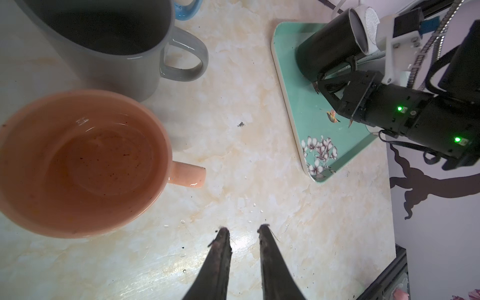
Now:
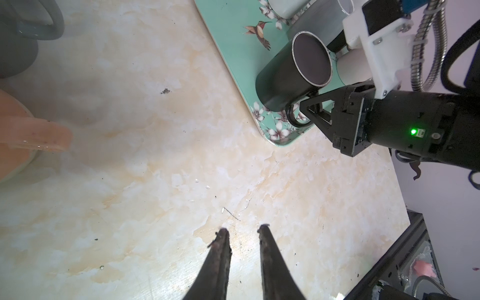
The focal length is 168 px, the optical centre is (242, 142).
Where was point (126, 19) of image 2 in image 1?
[220, 56]
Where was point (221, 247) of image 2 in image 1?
on the gripper
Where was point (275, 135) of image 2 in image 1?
[313, 171]
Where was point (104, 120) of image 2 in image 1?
[197, 147]
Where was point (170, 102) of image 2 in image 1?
[243, 134]
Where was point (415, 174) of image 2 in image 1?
[407, 215]
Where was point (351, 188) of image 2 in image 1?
[359, 221]
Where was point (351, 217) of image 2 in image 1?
[355, 247]
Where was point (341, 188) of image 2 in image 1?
[352, 221]
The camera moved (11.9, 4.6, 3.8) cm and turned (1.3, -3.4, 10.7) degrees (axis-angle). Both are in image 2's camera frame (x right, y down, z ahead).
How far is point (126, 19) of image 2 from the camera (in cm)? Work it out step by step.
In image 1: (220, 56)
Lens distortion: small, but non-square pixels can throw off triangulation
Depth: about 23.1 cm
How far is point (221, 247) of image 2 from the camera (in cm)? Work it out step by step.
In image 1: it moves with the camera, so can't triangulate
Depth: about 8.1 cm
